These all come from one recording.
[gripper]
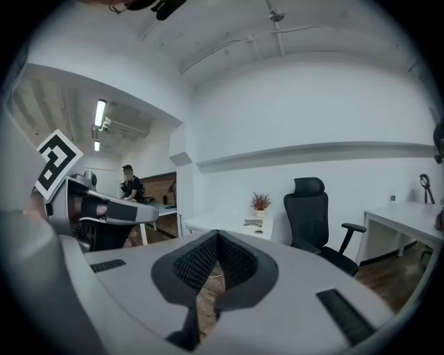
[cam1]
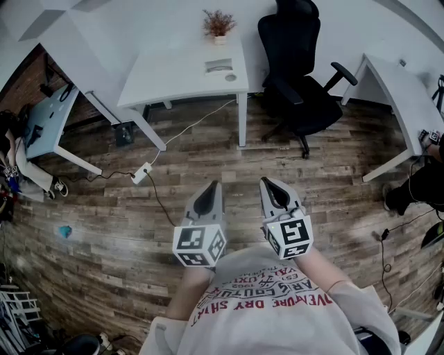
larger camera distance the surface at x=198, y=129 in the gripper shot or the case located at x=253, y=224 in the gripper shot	the surface at x=198, y=129 in the gripper shot
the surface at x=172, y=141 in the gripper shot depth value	1.54 metres
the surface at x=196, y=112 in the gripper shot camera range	1.58 metres
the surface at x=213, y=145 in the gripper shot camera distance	1.35 metres
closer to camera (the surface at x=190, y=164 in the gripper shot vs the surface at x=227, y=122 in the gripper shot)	the surface at x=227, y=122 in the gripper shot
